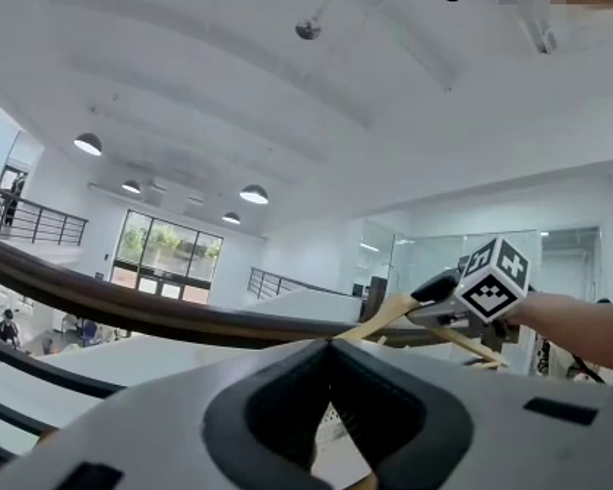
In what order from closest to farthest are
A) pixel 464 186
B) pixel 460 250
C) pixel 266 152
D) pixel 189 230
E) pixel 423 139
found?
1. pixel 464 186
2. pixel 423 139
3. pixel 460 250
4. pixel 266 152
5. pixel 189 230

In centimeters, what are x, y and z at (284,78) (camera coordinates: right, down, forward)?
(-34.1, -232.1, 262.4)

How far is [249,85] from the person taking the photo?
292.3cm

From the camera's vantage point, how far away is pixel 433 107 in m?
2.171

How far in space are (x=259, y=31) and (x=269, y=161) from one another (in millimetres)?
2970

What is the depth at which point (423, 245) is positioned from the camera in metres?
4.092

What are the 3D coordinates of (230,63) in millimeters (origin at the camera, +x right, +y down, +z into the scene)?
(-1133, -2565, 2528)

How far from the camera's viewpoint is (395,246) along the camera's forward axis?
4.348 m

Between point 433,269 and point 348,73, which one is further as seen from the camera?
point 433,269

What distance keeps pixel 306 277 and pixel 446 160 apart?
3.335 m

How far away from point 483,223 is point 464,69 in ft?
7.841

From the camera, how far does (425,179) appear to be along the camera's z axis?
7.066 feet

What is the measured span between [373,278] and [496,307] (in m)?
2.476

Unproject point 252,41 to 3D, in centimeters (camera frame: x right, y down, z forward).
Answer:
(-73.8, -256.4, 215.4)

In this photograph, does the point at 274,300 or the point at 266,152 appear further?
the point at 266,152

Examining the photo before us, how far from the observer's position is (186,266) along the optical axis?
632.0 centimetres

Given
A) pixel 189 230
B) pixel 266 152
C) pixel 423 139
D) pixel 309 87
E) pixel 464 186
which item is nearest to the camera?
pixel 464 186

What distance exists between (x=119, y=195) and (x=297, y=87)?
19.988ft

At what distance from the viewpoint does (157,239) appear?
609.0cm

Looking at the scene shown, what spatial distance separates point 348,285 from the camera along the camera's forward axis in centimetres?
367.4

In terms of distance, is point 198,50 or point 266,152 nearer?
point 198,50

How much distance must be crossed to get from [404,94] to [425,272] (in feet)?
10.295

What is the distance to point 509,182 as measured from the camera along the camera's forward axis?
135.5 centimetres
